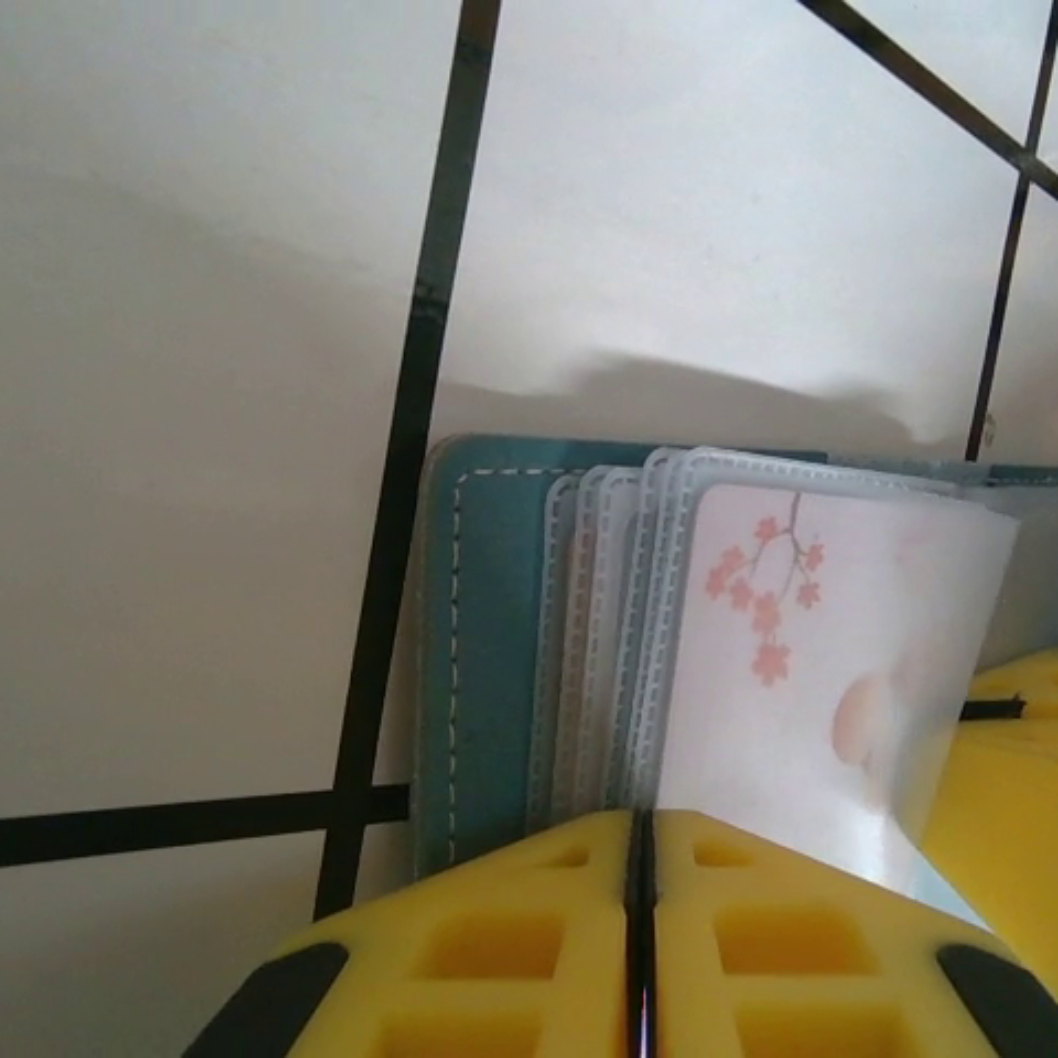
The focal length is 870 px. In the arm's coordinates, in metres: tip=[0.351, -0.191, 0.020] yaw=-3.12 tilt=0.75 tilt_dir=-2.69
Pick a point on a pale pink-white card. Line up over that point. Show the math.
Pale pink-white card: at (836, 611)
Going straight down, the gripper lands at: (571, 808)
Offset right in the picture ~ 0.032 m
Offset up in the picture ~ 0.021 m
Picture right, in the arm's axes = (cos(yaw), sin(yaw)) = (cos(-3.12), sin(-3.12)) = (-1.000, -0.022)
Picture up, in the arm's axes = (-sin(yaw), cos(yaw)) = (0.022, -1.000)
Move = offset right * picture right + offset up * picture up = 0.032 * (-1.000, -0.022) + 0.021 * (0.022, -1.000) = (-0.032, -0.022) m
Goal = tip + move = (0.351, -0.191) + (-0.032, -0.022) = (0.319, -0.213) m
Length of the move = sqrt((-0.032)**2 + (-0.022)**2) = 0.039 m
Lined up already (within 0.02 m)? 0.039 >= 0.02, so no
